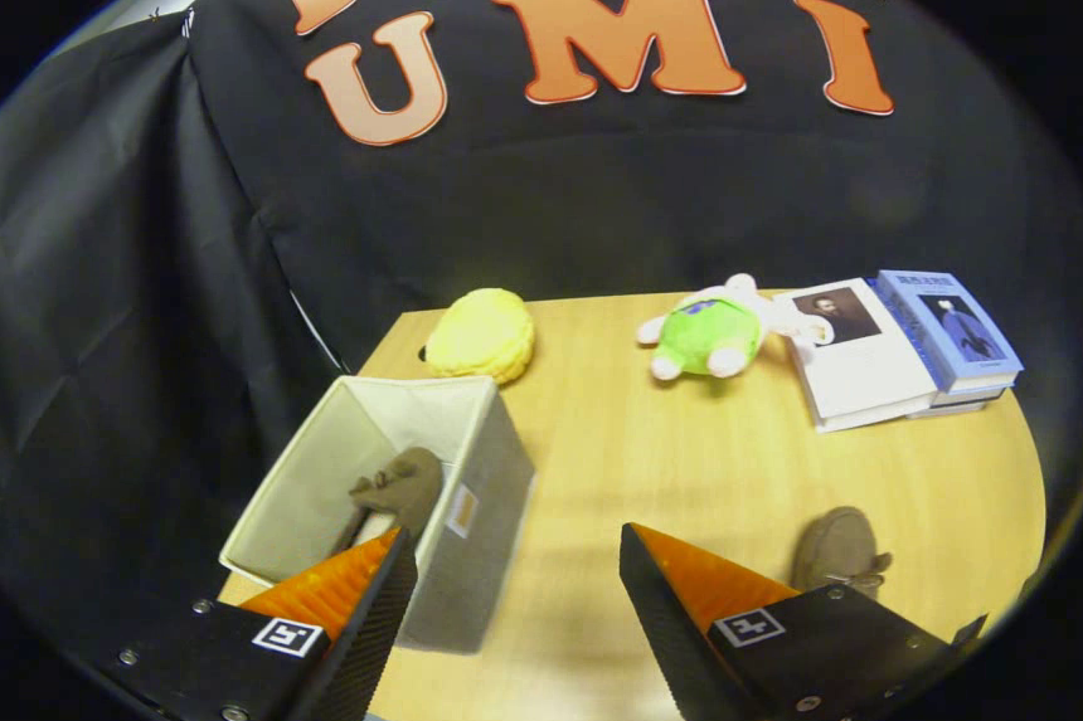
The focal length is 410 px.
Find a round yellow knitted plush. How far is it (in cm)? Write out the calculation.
Pixel: (481, 335)
Endpoints: (434, 327), (535, 341)
Size in the image = √((535 - 434)² + (341 - 327)²) = 102 px
True size ≈ 14.1 cm
Depth = focal length × true size / size in the image = 410 × 14.1 / 102 = 56.7 cm
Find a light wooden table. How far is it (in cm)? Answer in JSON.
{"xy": [654, 461], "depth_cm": 43.3}
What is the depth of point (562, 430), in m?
0.505
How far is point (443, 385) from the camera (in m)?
0.364
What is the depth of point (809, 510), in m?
0.316
